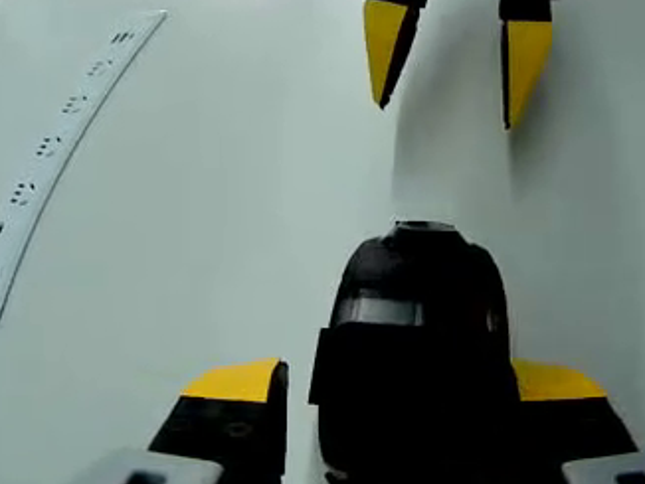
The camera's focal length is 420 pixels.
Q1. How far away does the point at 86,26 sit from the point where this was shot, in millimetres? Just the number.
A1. 350

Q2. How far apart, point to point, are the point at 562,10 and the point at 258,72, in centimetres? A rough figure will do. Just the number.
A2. 25

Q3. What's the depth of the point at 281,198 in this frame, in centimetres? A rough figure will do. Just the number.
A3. 21

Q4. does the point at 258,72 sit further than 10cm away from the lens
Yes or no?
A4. Yes.

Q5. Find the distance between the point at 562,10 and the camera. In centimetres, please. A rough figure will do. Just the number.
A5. 26

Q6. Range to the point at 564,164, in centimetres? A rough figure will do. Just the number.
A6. 19

